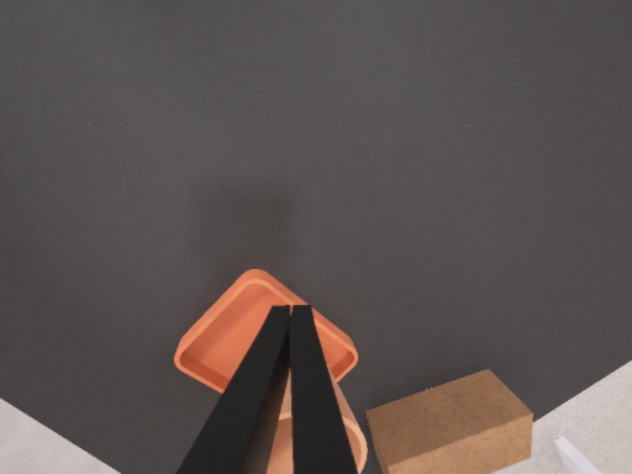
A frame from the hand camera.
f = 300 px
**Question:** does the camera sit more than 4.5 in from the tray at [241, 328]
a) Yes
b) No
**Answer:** a) Yes

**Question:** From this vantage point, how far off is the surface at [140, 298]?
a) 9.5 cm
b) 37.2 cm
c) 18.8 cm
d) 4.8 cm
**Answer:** c) 18.8 cm

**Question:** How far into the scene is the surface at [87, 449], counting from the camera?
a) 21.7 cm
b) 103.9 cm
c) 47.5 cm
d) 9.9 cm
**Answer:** a) 21.7 cm

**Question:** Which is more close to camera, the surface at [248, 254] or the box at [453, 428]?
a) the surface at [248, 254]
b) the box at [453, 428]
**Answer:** a) the surface at [248, 254]

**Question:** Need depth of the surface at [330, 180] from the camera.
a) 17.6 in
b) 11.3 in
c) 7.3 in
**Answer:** c) 7.3 in

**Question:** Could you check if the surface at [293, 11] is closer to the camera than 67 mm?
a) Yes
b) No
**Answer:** b) No

